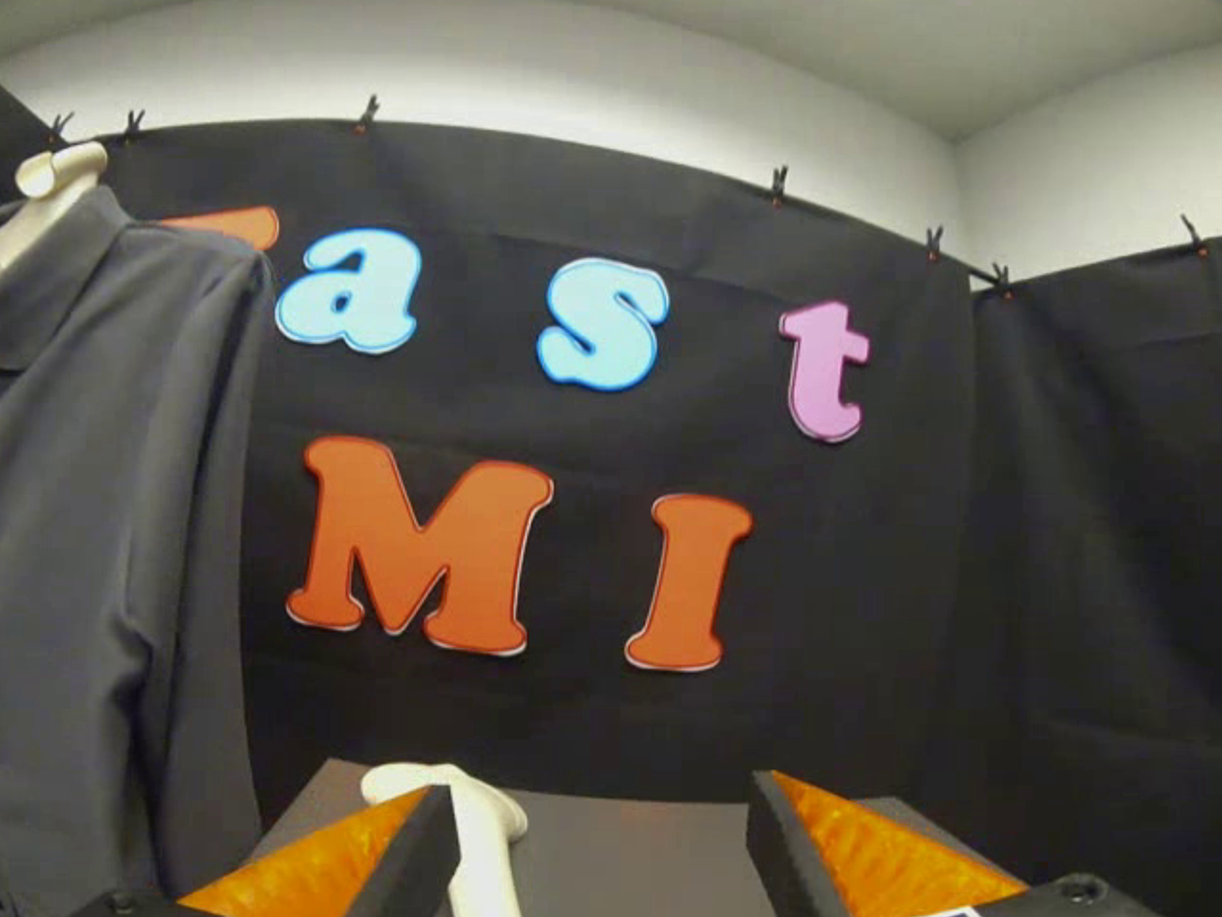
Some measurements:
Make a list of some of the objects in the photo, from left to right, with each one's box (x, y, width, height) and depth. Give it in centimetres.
- black curtain: [109, 122, 863, 696]; 112.3 cm
- light blue letter: [275, 229, 147, 126]; 91.6 cm
- orange letter: [286, 436, 268, 219]; 96.2 cm
- light blue letter: [537, 258, 131, 134]; 99.9 cm
- orange letter: [626, 495, 128, 177]; 105.6 cm
- pink letter: [779, 302, 90, 141]; 110.5 cm

